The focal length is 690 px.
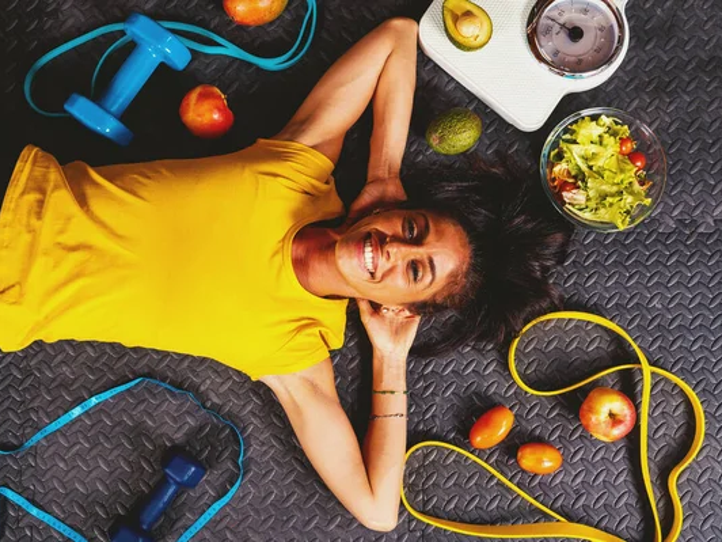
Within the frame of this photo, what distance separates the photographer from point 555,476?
4.35 feet

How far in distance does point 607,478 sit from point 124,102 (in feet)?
3.74

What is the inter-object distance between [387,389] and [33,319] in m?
0.60

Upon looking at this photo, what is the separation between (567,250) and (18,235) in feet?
3.17

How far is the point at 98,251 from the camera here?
107 cm

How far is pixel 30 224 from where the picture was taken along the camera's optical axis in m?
1.06

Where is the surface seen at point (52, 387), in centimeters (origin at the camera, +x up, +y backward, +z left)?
(-22, -131, 59)

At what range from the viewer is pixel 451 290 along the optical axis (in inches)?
42.1

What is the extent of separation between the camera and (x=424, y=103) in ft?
4.44

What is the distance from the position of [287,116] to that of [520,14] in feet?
1.55

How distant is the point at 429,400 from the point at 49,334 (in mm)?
687

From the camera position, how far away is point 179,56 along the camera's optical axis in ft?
4.08

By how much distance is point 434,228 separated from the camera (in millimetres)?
1023

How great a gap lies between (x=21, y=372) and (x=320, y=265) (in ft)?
2.21

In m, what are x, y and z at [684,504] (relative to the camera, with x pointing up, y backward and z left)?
(-0.45, -1.33, -0.62)

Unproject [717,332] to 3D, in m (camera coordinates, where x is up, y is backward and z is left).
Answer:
(-0.12, -1.35, -0.69)

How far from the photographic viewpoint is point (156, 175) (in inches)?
43.1

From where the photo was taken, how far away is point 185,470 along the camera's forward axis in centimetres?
123
